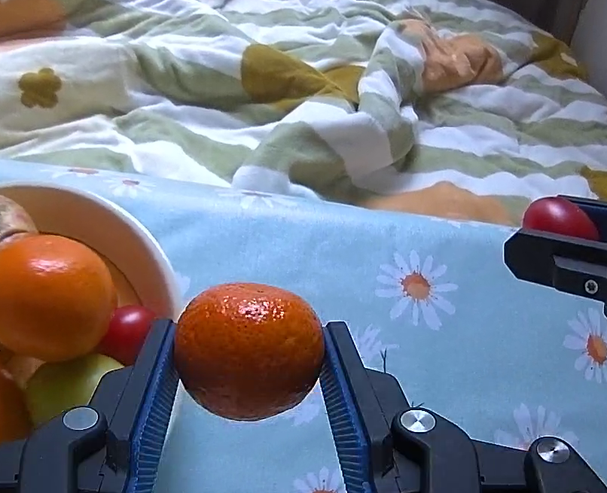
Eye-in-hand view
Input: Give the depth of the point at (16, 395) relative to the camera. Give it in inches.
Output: 6.5 in from the camera.
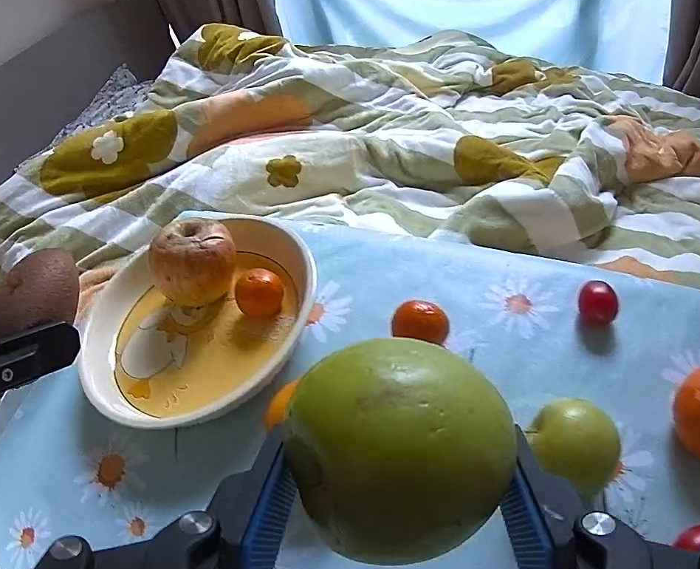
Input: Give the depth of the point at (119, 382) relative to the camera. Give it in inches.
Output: 12.5 in from the camera.
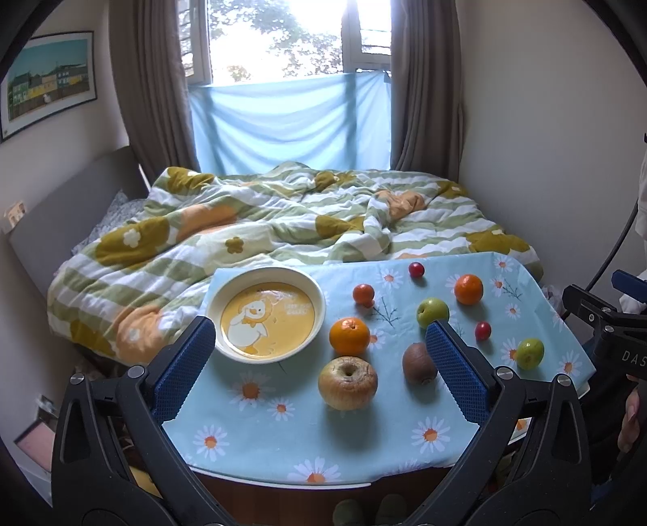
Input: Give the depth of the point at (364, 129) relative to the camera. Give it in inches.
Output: 59.1 in from the camera.
